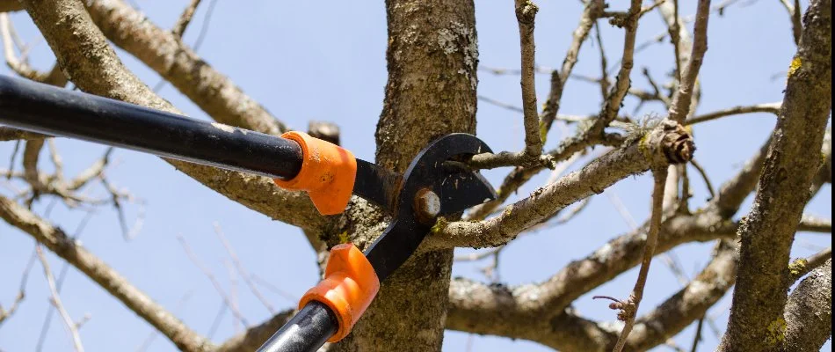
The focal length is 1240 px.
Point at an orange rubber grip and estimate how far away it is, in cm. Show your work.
Location: (345, 287)
Edge pixels: (334, 341), (353, 245)
Apparent span = sqrt((353 - 334)^2 + (341 - 245)^2) = 98 px
Actual span: about 6.9 cm
Distance = focal length * actual span / apparent span = 1240 * 6.9 / 98 = 87.3 cm
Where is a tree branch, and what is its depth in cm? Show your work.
Location: (569, 190)
Edge pixels: (426, 245), (687, 135)
Apparent span = sqrt((687 - 426)^2 + (245 - 135)^2) = 283 px
Actual span: about 18.3 cm
Distance = focal length * actual span / apparent span = 1240 * 18.3 / 283 = 80.2 cm
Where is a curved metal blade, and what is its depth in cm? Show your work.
Location: (433, 180)
Edge pixels: (375, 270), (477, 138)
Apparent span = sqrt((477 - 375)^2 + (270 - 138)^2) = 167 px
Actual span: about 12.8 cm
Distance = focal length * actual span / apparent span = 1240 * 12.8 / 167 = 95.0 cm
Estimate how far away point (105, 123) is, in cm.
76.6
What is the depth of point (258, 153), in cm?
83.5
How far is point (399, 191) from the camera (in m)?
0.939
